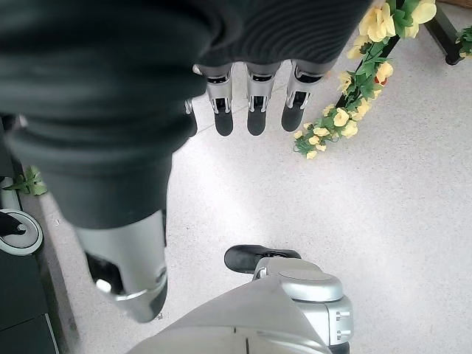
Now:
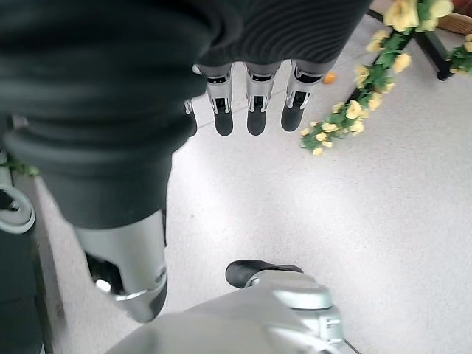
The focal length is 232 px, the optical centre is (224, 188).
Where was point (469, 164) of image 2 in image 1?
out of view
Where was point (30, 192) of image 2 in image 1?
[36, 212]
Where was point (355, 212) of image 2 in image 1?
[353, 217]
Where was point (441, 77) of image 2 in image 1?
[450, 61]
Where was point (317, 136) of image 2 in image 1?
[310, 140]
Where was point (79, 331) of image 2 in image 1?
[90, 341]
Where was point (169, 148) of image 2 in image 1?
on the gripper
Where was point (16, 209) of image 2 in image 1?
[23, 231]
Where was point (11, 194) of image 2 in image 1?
[17, 217]
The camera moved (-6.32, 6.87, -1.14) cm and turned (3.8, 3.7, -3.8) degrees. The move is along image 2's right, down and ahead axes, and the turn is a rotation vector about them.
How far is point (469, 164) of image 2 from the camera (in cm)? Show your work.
Match in image 1: out of view, so can't triangulate
Depth ≈ 61.2 cm
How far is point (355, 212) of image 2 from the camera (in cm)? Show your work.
Match in image 1: (353, 217)
Lens distortion: small
With the camera's turn undone = (353, 217) rotated by (-3.8, -3.7, 3.8) degrees = (333, 239)
Disparity in y = 239 - 212 = 27 px
Pixels from centre = 239 - 188 = 51 px
Depth = (focal length × move down - pixels from centre × move ahead) / disparity = (232 × 6.87 - 51 × (-1.14)) / 27 = (1593.84 - (-58.14)) / 27 = 1651.98 / 27 = 61.2 cm
